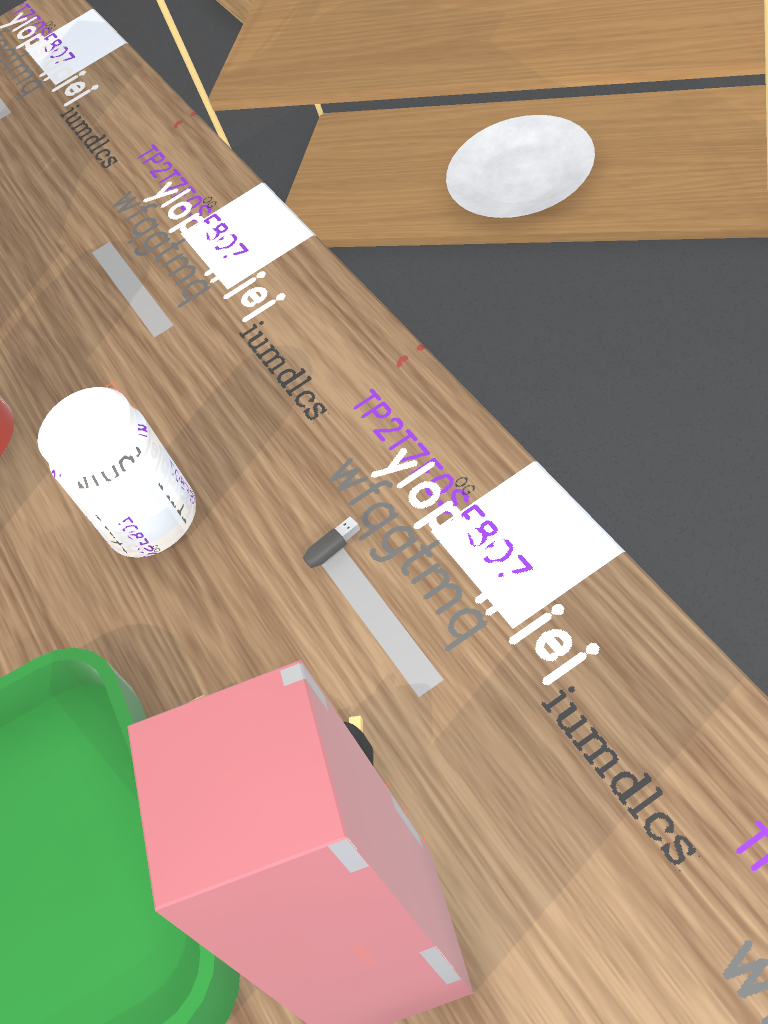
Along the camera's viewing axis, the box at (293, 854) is 39.9 cm out.
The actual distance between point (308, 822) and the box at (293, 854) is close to 1.1 cm.
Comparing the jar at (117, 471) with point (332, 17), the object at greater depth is point (332, 17).
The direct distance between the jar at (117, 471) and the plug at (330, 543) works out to 12.7 cm.
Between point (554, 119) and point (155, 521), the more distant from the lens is point (554, 119).
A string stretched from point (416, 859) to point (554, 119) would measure 156.7 cm.
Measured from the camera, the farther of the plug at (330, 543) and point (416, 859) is the plug at (330, 543).
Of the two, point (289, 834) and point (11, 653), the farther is point (11, 653).
